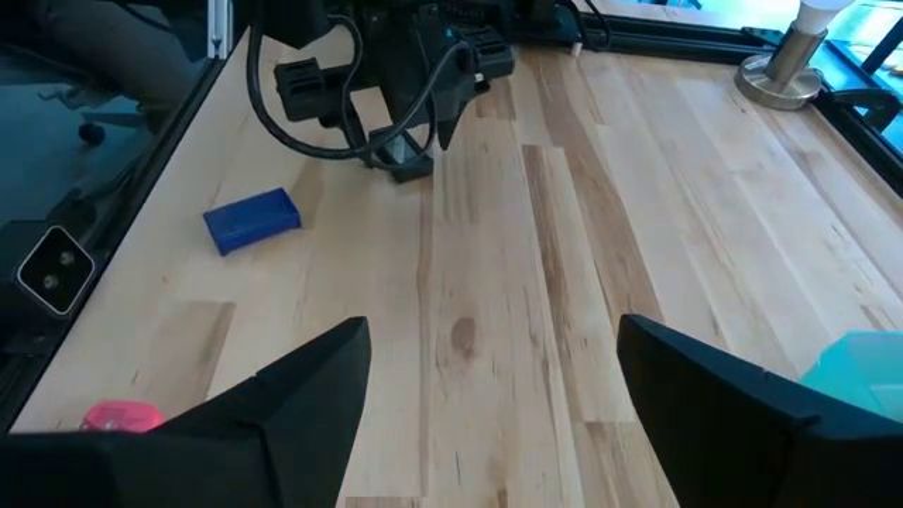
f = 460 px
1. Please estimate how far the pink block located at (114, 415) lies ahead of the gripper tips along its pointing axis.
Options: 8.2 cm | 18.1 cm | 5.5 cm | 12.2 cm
8.2 cm
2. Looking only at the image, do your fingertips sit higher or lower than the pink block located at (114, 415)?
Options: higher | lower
higher
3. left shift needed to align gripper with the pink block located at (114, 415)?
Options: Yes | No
Yes
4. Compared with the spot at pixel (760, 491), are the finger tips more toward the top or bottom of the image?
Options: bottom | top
top
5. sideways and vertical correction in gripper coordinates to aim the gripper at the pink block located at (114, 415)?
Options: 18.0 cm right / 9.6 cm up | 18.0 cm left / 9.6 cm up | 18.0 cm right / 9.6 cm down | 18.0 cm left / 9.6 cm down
18.0 cm left / 9.6 cm down
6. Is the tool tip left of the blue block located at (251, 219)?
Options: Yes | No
No
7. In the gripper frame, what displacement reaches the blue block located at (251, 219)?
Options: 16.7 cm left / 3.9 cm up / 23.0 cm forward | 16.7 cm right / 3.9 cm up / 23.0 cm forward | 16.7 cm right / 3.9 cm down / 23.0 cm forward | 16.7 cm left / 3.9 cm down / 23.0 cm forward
16.7 cm left / 3.9 cm down / 23.0 cm forward
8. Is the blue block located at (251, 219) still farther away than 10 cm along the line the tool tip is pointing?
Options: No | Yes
Yes
